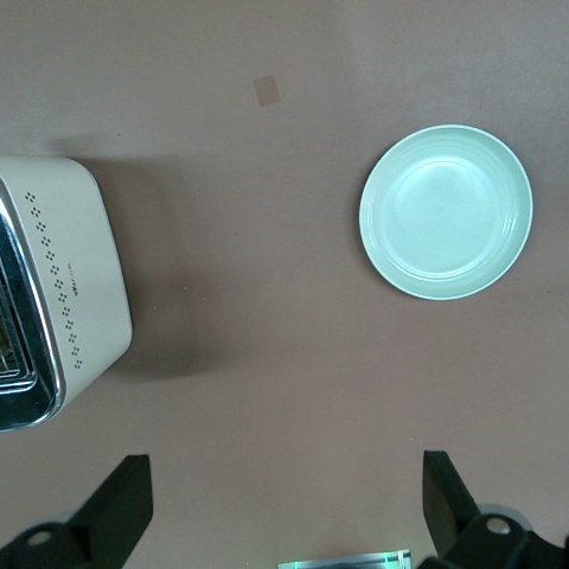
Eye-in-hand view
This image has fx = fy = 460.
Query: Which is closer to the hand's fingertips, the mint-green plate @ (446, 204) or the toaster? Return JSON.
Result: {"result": "toaster"}
